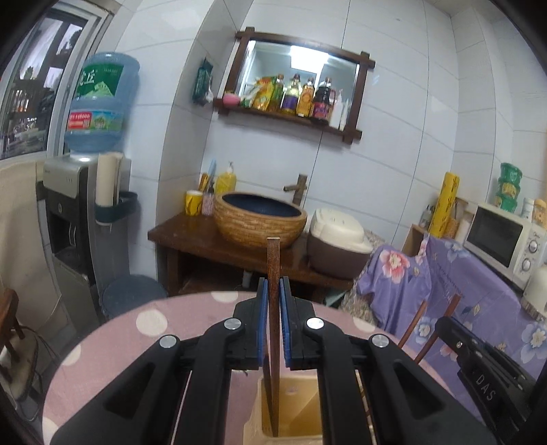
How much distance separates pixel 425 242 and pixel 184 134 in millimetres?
1272

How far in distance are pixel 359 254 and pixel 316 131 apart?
0.674 meters

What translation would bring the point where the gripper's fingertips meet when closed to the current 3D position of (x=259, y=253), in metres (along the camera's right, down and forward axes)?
(-0.051, 0.049, 0.625)

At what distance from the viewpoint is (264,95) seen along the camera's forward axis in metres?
0.852

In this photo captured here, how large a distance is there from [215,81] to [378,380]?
1171mm

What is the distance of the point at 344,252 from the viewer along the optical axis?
0.634m

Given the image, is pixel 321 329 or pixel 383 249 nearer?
pixel 321 329

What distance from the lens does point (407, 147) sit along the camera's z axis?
0.948 m

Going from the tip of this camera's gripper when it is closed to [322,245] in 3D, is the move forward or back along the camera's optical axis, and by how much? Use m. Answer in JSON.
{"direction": "forward", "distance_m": 0.530}

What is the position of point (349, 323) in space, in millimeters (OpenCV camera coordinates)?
(193, 240, 475)

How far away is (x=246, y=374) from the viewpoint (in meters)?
0.297

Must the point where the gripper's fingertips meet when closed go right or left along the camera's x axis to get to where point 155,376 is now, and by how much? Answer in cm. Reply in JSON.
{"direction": "left", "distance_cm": 3.6}

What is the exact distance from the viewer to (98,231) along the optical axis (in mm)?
572

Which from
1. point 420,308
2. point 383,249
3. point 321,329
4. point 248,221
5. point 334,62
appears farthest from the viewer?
point 334,62

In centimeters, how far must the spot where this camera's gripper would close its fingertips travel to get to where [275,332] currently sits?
3.1

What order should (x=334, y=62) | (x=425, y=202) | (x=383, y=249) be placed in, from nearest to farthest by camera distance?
1. (x=383, y=249)
2. (x=334, y=62)
3. (x=425, y=202)

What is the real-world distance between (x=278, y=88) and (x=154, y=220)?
2.689 feet

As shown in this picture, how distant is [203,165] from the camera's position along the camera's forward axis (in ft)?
3.470

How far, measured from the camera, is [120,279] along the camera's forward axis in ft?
2.380

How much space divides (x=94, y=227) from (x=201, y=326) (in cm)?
56.0

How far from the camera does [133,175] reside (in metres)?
0.693

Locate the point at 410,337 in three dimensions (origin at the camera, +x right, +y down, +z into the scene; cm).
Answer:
(58.4, 45.7, 67.0)

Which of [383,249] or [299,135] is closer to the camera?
[383,249]

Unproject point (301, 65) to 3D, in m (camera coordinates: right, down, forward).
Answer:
(0.146, -0.873, 0.859)

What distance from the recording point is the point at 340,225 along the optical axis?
65.0cm

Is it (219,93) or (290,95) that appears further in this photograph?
(219,93)

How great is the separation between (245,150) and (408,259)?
921 millimetres
